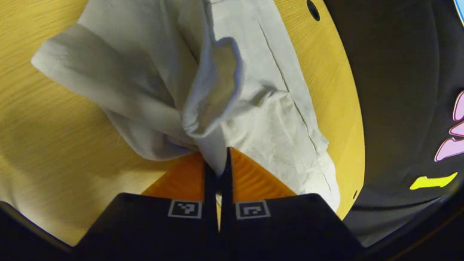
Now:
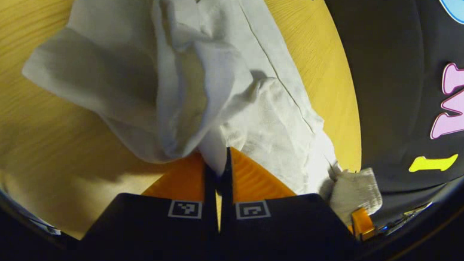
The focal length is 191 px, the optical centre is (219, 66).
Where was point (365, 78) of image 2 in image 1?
[373, 100]
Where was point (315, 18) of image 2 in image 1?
[323, 40]
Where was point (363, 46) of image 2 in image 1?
[373, 68]
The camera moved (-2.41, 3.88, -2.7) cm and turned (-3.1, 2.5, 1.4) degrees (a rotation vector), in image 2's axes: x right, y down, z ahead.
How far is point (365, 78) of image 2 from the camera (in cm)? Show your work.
In image 1: (373, 100)
Lens distortion: too large to triangulate
Depth: about 47.5 cm
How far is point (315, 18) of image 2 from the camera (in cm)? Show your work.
In image 1: (323, 40)
Lens distortion: too large to triangulate
Depth: about 35.1 cm
